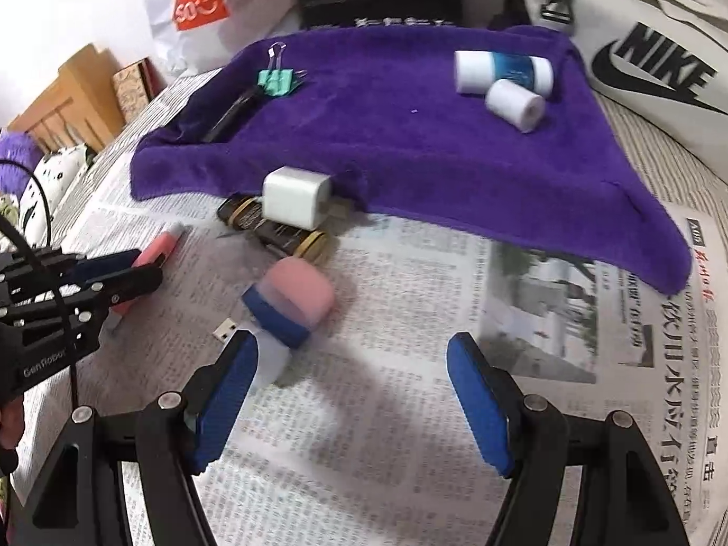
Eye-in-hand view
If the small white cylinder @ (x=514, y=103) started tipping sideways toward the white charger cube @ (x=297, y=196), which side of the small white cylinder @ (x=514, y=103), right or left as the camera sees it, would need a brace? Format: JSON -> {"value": "left"}
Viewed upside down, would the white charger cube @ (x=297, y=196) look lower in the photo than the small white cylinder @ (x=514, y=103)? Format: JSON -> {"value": "no"}
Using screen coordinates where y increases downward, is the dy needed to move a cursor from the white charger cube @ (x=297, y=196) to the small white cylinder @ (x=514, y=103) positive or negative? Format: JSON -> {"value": "negative"}
